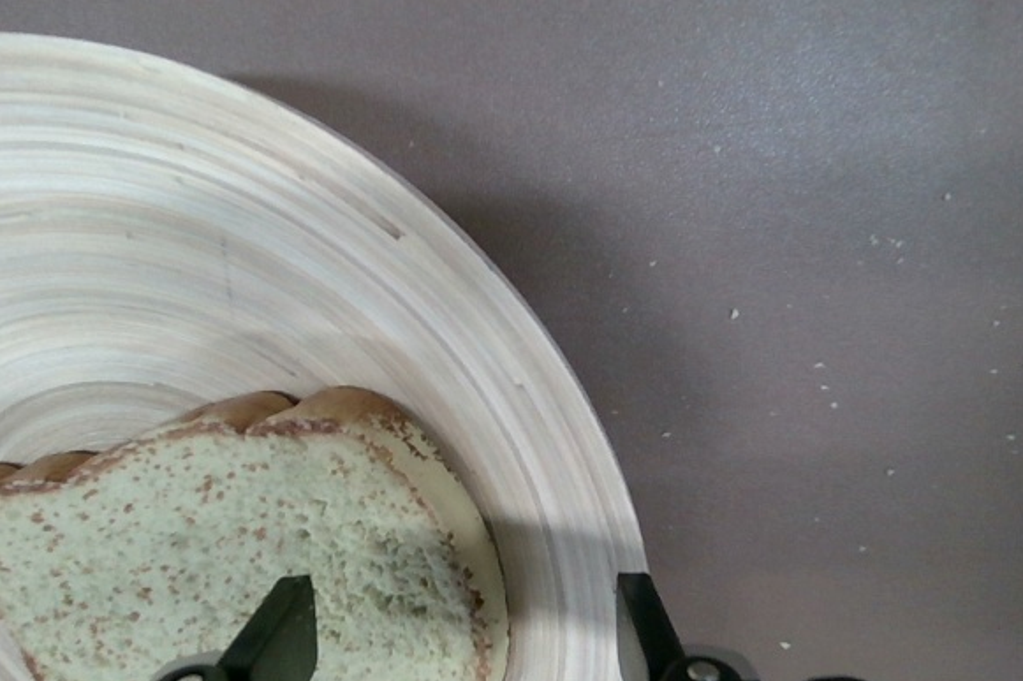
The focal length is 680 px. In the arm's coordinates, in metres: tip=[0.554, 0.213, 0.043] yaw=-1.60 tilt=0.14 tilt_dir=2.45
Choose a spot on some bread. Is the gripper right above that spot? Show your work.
Bread: pixel (169, 542)
Where the gripper would land: (470, 574)
Offset right in the image ≈ -0.078 m
Offset up in the image ≈ 0.008 m
Image right, in the arm's axes = (cos(yaw), sin(yaw)) = (cos(-1.60), sin(-1.60)) = (-0.029, -1.000)
Image up, in the arm's axes = (-sin(yaw), cos(yaw)) = (1.000, -0.029)
Move = offset right * image right + offset up * image up = -0.078 * (-0.029, -1.000) + 0.008 * (1.000, -0.029) = (0.010, 0.078) m
New position = tip + move = (0.554, 0.213) + (0.010, 0.078) = (0.564, 0.291) m
Distance to move = sqrt(0.010^2 + 0.078^2) = 0.079 m
Lined up (within 0.02 m)? 0.079 >= 0.02, so no
